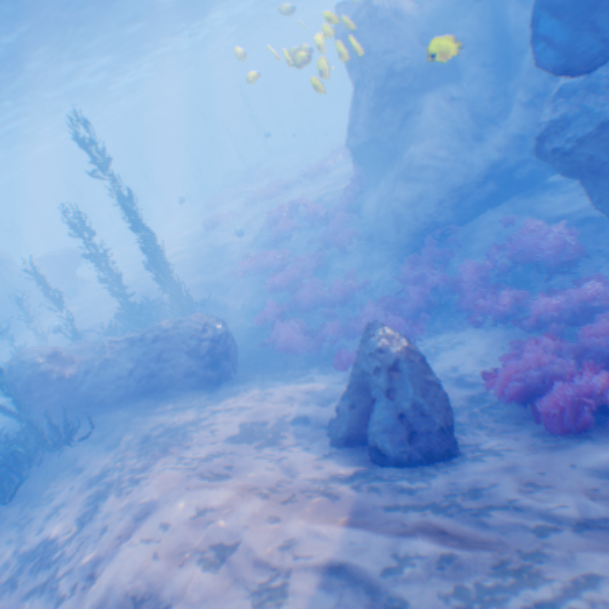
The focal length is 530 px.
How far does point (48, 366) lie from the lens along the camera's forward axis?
14.0 m

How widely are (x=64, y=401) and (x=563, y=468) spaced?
1217cm

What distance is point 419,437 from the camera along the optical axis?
7.94 meters

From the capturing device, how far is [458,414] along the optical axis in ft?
31.3

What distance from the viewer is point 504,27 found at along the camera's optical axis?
1652 cm

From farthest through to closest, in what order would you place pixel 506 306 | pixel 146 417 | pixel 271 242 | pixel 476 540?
pixel 271 242
pixel 506 306
pixel 146 417
pixel 476 540

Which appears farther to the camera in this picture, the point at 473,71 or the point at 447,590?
the point at 473,71

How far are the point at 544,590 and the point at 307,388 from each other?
805cm

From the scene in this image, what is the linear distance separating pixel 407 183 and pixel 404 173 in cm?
36

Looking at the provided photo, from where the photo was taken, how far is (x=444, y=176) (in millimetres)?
16162

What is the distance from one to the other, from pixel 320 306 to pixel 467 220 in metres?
5.27

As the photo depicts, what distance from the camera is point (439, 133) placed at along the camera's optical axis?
16.5 metres

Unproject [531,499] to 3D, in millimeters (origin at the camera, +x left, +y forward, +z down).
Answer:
(-2198, 5767, 1895)

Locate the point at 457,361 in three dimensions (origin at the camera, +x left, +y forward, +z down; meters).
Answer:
(-3.15, 11.79, 1.14)

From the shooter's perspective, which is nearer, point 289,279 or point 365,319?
point 365,319

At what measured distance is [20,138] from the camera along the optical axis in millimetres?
43310

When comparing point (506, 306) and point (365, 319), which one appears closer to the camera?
point (506, 306)

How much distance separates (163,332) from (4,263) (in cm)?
2318

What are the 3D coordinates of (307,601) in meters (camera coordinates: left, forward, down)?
(0.01, 4.66, 2.43)

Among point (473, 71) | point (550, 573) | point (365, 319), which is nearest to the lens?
point (550, 573)

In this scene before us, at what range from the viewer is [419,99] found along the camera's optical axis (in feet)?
55.7

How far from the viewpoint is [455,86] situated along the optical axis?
17.0 meters

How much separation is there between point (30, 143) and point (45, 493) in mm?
47999
